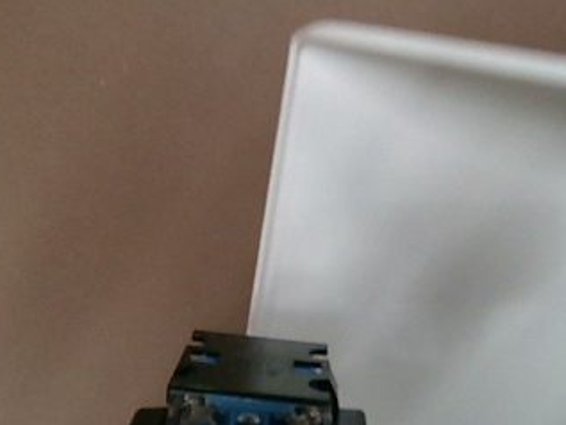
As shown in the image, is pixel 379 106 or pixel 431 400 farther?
pixel 431 400

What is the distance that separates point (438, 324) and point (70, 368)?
185 millimetres

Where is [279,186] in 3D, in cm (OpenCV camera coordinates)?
(-0.1, -0.9, 23.2)

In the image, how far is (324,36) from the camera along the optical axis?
8.83 inches

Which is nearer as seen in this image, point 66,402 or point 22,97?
point 22,97

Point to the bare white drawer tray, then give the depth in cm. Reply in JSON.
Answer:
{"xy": [543, 341], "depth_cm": 23.6}

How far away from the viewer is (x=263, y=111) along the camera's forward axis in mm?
293

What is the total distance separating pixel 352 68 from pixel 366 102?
1.2 cm

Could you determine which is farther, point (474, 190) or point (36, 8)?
point (36, 8)

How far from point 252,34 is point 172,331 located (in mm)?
140

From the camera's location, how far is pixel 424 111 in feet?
0.727

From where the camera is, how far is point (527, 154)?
21.9cm

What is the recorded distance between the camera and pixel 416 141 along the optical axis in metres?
0.224

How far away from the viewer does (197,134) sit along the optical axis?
0.977 feet

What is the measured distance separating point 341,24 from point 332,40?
62 millimetres

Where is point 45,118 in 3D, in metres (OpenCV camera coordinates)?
(-0.103, -0.041, 0.302)

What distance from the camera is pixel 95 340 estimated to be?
328 mm

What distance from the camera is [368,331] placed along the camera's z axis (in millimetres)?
242
